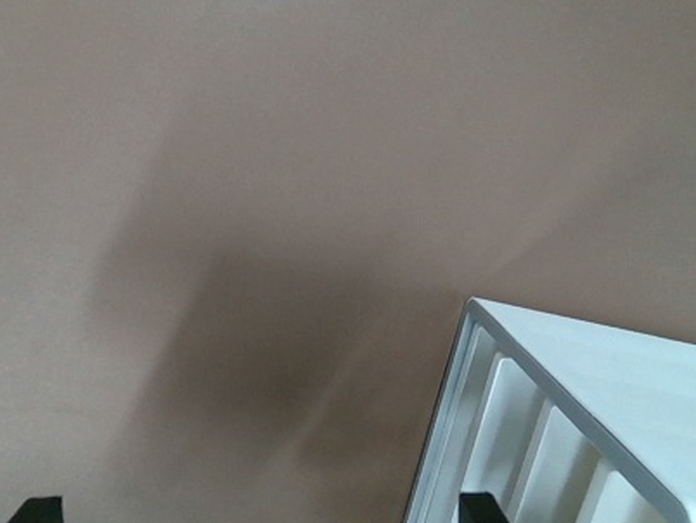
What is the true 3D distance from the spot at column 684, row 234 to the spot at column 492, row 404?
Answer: 21.1 cm
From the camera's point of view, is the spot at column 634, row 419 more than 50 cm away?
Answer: No
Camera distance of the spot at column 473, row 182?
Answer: 49.1 cm
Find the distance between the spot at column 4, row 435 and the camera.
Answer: 49.5 cm
